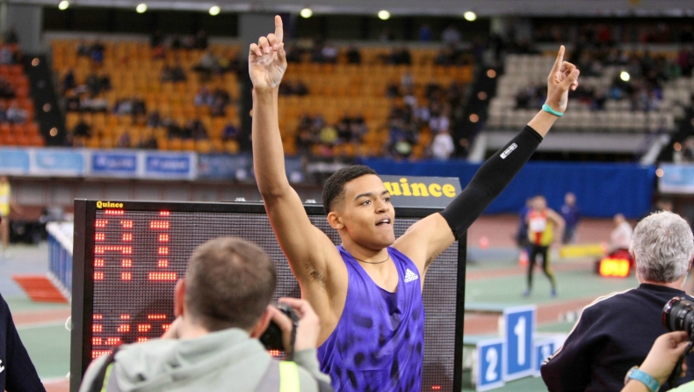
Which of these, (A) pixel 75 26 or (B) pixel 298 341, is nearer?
(B) pixel 298 341

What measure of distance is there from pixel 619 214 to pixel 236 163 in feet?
37.1

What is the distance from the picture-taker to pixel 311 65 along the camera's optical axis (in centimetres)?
3119

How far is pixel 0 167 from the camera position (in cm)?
2483

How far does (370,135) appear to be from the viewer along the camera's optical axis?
92.1 ft

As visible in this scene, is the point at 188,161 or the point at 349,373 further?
the point at 188,161

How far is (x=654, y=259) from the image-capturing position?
2930 millimetres

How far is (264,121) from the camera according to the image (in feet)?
9.58

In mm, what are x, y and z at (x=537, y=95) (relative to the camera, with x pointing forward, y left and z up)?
(28250, -6416, 3393)

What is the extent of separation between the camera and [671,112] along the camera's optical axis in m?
27.4

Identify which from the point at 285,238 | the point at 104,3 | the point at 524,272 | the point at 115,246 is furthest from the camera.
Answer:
the point at 104,3

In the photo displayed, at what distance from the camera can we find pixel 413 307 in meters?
3.34

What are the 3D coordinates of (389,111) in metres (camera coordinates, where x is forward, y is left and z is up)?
(29.28, -1.49, 2.96)

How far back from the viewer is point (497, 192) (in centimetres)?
376

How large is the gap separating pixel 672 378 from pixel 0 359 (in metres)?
2.53

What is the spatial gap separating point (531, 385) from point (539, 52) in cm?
2371

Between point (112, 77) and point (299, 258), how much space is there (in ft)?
93.6

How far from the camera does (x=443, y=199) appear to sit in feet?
16.2

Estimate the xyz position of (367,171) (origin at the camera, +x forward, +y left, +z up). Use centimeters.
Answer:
(346, -9, 10)

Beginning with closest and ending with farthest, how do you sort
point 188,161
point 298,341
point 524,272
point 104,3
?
point 298,341
point 524,272
point 188,161
point 104,3

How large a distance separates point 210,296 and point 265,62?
115 cm

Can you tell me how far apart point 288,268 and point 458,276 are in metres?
0.97

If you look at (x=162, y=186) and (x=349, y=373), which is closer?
(x=349, y=373)
